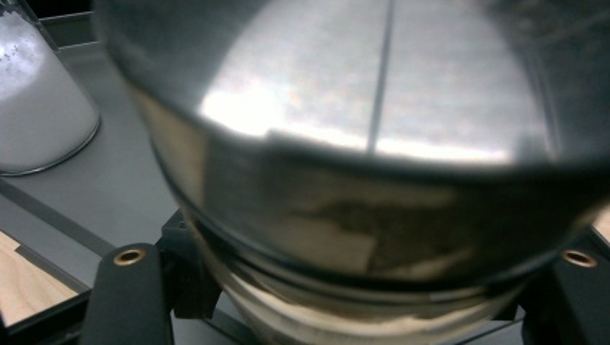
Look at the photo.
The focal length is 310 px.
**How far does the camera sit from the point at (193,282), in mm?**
73 mm

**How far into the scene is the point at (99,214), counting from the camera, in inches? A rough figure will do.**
6 in

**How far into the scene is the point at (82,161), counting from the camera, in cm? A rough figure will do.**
19 cm

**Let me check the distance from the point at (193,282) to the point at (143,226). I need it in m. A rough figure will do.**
0.10 m

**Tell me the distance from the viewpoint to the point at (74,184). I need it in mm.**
175 mm

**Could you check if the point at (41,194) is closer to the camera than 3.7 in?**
no

